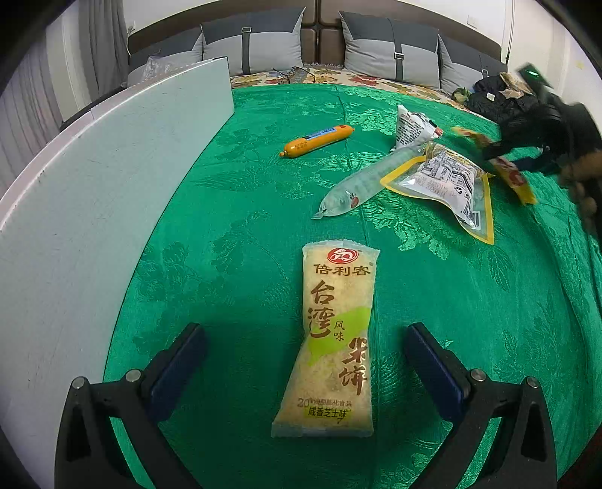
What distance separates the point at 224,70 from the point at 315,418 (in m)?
0.381

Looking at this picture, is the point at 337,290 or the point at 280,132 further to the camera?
the point at 280,132

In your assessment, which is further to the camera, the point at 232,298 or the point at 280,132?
the point at 280,132

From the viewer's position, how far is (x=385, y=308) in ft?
0.398

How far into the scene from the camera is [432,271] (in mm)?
135

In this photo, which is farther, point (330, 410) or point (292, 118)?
point (292, 118)

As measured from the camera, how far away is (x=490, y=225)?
5.27 inches

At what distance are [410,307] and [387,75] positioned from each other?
129.2 centimetres

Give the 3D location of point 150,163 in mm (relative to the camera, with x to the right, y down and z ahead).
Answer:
(-120, -74, 141)

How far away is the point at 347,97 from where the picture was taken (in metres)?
0.353

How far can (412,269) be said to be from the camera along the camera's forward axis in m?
0.136

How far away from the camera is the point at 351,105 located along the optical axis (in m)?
0.320

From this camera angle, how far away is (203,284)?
0.429 ft

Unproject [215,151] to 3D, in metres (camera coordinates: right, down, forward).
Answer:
(-0.099, -0.120, 0.228)

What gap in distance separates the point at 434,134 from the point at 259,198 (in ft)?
0.641

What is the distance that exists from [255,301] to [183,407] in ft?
0.238

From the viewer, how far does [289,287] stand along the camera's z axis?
0.426 ft
